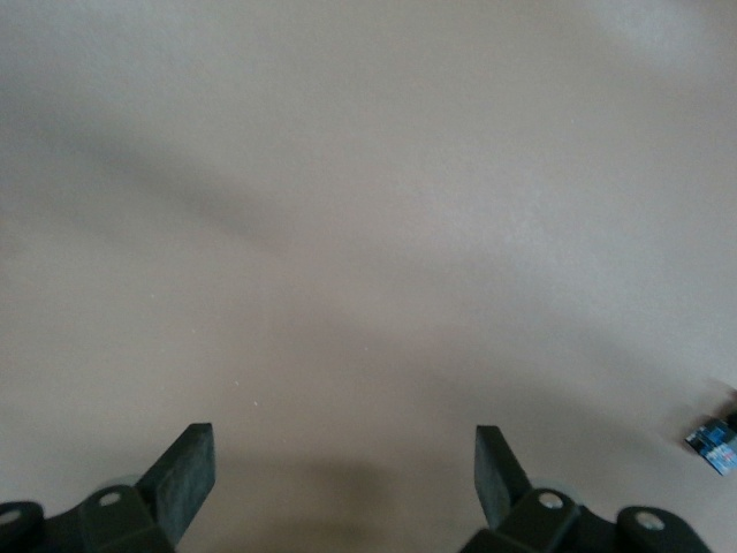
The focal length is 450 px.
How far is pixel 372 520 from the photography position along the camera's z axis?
0.453 m

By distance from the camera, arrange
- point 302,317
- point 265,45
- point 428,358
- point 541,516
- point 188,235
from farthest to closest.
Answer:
1. point 428,358
2. point 302,317
3. point 188,235
4. point 265,45
5. point 541,516

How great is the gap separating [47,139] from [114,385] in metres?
0.199

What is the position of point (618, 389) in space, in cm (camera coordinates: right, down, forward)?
(24.5, 10.8, 44.1)

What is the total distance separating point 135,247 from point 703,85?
0.473m

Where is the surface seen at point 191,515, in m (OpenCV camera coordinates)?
(-0.054, 0.069, 0.131)

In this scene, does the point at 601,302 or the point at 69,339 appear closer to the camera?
the point at 69,339

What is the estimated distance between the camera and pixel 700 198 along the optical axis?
0.390 metres

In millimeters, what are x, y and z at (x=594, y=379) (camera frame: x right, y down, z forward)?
(218, 96, 433)

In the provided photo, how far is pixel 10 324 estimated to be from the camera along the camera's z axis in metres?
0.351

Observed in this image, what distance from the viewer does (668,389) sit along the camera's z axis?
0.448 m

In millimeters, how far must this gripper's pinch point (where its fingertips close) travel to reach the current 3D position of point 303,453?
278

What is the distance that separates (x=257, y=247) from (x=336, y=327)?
9.5cm

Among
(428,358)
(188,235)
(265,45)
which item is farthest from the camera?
(428,358)

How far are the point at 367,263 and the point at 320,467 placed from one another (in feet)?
0.675

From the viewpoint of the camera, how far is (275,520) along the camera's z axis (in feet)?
1.438

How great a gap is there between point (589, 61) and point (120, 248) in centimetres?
39.2

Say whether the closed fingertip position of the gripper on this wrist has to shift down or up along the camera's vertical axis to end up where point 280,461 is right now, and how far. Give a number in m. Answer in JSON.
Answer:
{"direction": "down", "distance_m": 0.107}

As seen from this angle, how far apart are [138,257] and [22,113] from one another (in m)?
0.122

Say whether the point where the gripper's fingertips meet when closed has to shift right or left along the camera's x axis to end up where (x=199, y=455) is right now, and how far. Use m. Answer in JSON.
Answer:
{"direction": "left", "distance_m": 0.044}

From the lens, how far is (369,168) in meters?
0.348

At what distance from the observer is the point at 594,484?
47.3 centimetres

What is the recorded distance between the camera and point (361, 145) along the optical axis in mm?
343

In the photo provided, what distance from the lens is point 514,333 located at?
40.8 centimetres

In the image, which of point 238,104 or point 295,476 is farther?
point 295,476

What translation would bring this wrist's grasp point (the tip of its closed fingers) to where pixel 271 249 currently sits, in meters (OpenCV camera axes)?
(-0.071, -0.088, 0.194)

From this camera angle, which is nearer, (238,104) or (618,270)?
(238,104)
